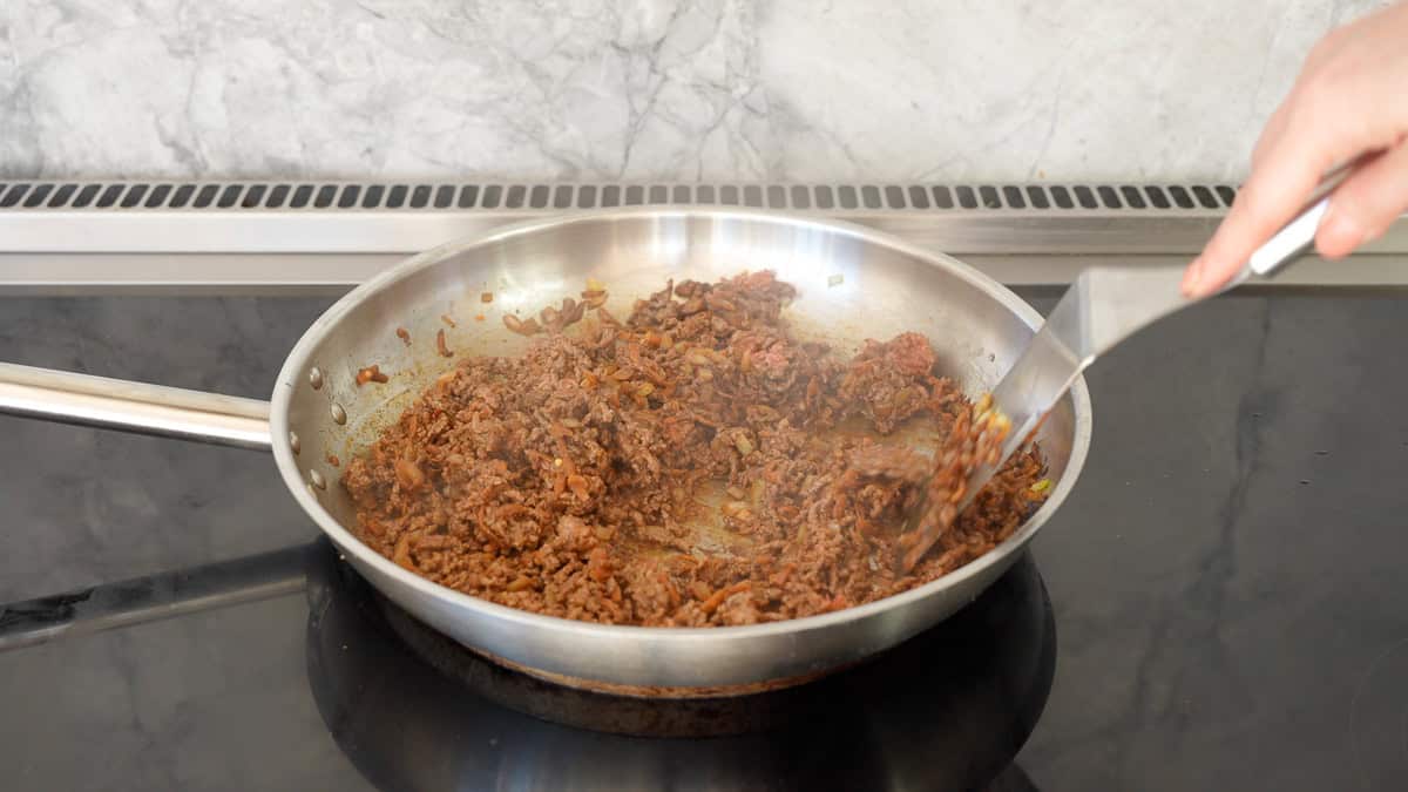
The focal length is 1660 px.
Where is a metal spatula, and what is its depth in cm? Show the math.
Pixel: (1078, 347)
Endpoints: (897, 559), (1349, 166)
Size in pixels = √((1349 − 897)² + (559 − 166)²) = 599 px
True size ≈ 20.0 cm
Depth = focal length × true size / size in pixels = 1660 × 20.0 / 599 = 55.4 cm
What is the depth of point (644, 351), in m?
0.746
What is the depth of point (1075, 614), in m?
0.632
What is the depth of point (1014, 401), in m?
0.594
